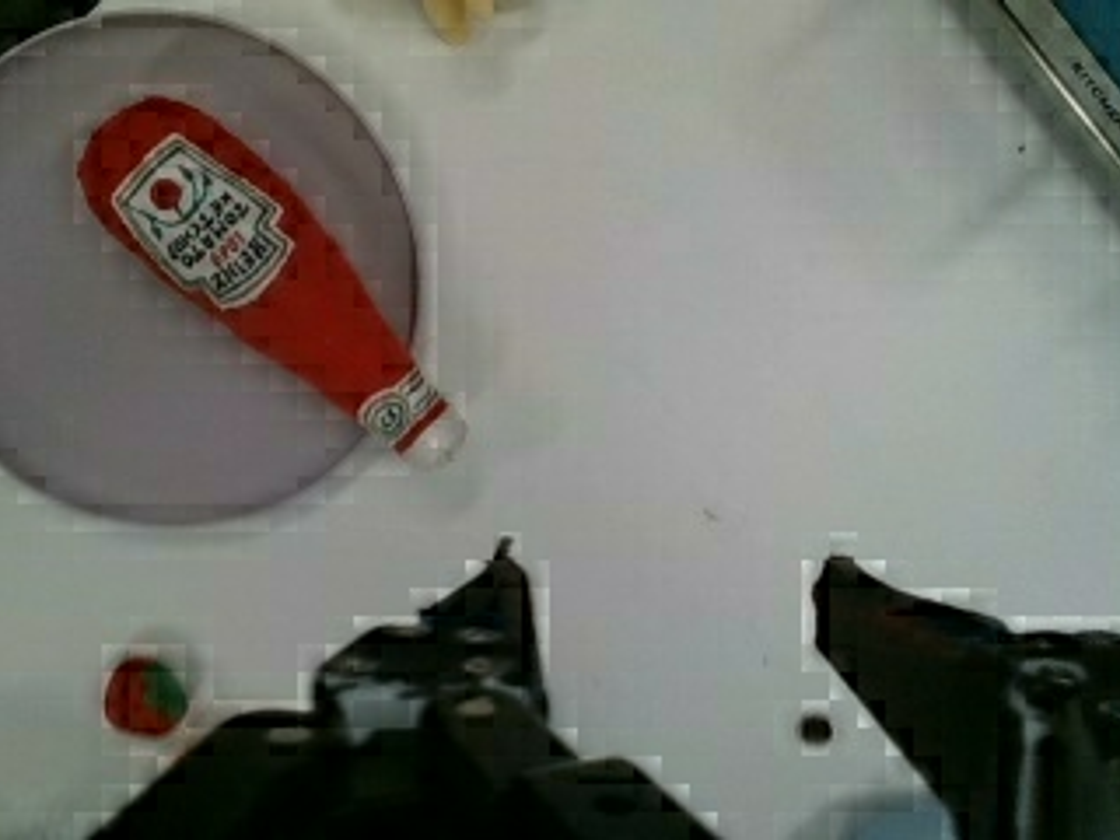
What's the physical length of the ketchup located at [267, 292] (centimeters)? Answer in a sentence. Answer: The true length of the ketchup located at [267, 292], not its pixel size, is 20.7 centimetres.
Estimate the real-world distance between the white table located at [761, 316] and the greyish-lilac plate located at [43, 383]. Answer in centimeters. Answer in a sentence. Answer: The direct distance between the white table located at [761, 316] and the greyish-lilac plate located at [43, 383] works out to 34.7 centimetres.
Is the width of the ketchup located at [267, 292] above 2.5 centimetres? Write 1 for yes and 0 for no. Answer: 1
